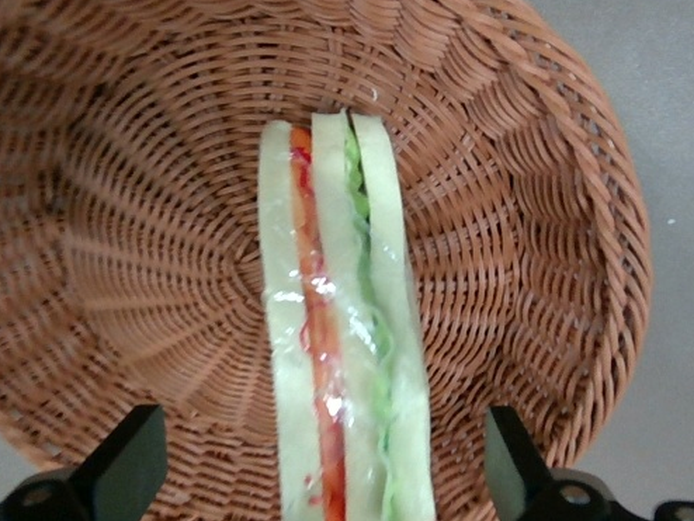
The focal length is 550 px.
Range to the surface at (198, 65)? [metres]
About 0.218 m.
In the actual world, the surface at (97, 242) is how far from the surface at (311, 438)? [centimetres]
About 15.4 cm.
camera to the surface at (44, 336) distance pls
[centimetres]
About 27.0 cm.
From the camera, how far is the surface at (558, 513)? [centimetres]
About 9.9 cm.
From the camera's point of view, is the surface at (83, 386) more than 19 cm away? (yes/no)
Yes.
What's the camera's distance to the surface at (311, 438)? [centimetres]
About 16.4 cm.
